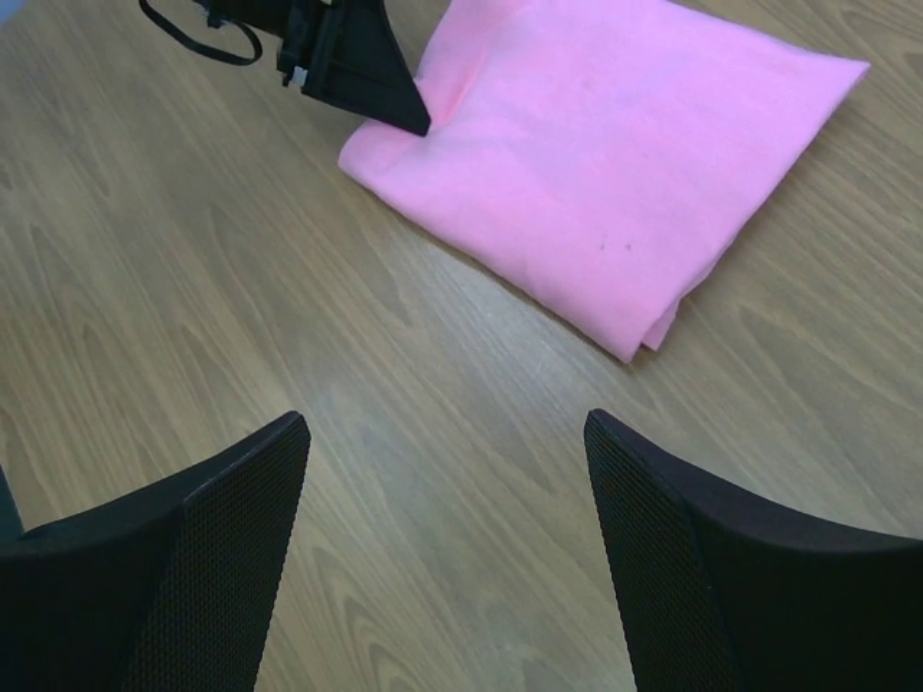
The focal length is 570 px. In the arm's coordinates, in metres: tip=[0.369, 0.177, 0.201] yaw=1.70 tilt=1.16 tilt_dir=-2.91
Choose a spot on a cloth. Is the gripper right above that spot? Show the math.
Cloth: pixel (610, 137)
Spot straight below the gripper: (530, 469)
Error right in the picture ≈ 0.059 m
Error up in the picture ≈ 0.191 m
Picture right, in the arm's axes = (cos(yaw), sin(yaw)) = (cos(1.70), sin(1.70)) = (-0.129, 0.992)
Picture up, in the arm's axes = (-sin(yaw), cos(yaw)) = (-0.992, -0.129)
Move = error right · picture right + error up · picture up = 0.059 · (-0.129, 0.992) + 0.191 · (-0.992, -0.129) = (-0.197, 0.034) m
Goal = tip + move = (0.369, 0.177) + (-0.197, 0.034) = (0.172, 0.211) m
Length of the move = √((-0.197)² + 0.034²) = 0.200 m
Lined up (within 0.02 m)? 0.200 ≥ 0.02, so no
